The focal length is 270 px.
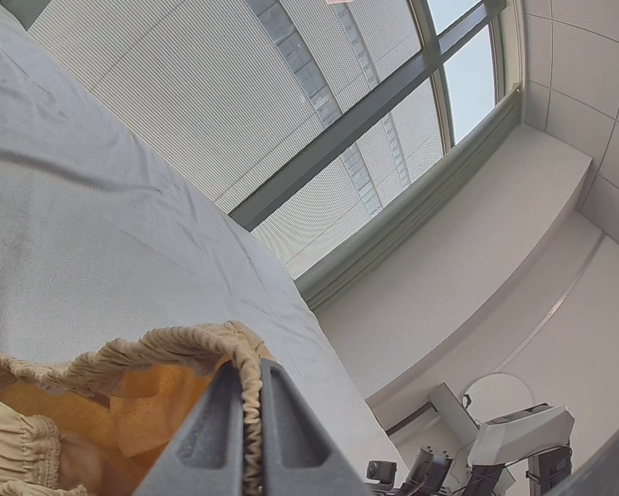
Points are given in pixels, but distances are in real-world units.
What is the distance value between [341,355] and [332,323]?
25.9 centimetres

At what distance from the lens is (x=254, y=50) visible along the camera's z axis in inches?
39.72

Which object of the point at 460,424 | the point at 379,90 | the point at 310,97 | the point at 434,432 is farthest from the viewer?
the point at 434,432

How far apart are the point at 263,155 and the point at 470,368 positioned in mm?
2413

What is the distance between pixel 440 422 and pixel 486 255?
4.589 feet

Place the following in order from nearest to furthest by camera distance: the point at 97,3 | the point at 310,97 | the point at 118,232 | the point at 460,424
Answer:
the point at 118,232
the point at 97,3
the point at 310,97
the point at 460,424

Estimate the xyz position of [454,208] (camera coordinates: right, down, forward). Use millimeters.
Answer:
(1207, -300, 2183)

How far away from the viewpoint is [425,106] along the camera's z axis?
1.703 metres

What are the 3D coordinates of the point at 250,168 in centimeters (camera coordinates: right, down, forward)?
(-30.6, -42.5, 139.2)

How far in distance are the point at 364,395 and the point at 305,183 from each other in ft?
4.853

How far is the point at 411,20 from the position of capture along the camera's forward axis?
4.324ft

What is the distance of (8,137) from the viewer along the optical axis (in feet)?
0.725

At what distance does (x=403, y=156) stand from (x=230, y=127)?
1221 millimetres

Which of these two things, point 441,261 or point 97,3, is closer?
point 97,3

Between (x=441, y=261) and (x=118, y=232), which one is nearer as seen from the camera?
(x=118, y=232)

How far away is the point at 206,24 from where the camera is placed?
825 millimetres

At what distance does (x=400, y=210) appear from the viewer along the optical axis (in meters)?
1.956

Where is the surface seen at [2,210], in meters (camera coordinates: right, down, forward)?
(-0.340, -0.034, 0.181)

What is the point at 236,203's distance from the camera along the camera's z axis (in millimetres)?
1476

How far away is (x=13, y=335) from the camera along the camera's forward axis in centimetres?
14.4

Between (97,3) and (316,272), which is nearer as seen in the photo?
(97,3)

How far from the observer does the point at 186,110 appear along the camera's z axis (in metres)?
1.005

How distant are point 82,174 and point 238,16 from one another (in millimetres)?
986
